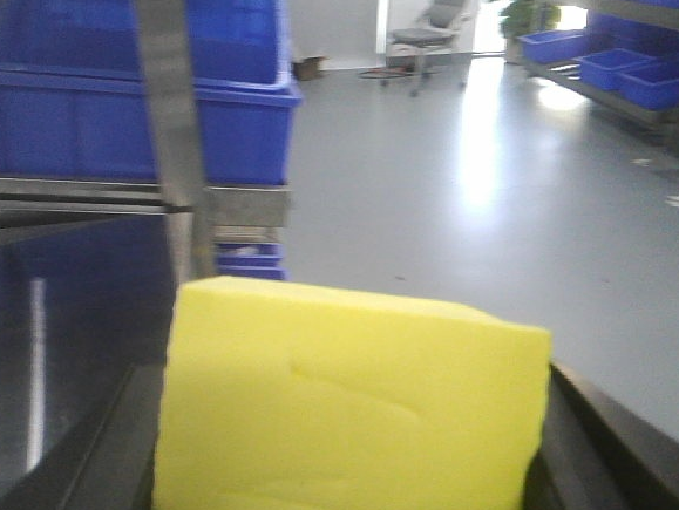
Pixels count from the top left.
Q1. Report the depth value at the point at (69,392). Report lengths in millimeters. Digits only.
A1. 465

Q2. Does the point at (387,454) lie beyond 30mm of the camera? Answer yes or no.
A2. yes

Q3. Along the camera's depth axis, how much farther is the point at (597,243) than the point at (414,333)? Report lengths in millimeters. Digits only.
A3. 2334

